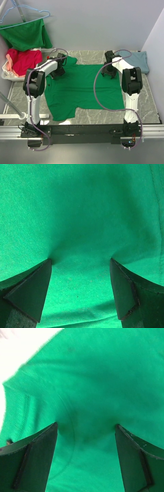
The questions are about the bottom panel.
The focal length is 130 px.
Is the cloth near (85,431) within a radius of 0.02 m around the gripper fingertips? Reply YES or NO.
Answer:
YES
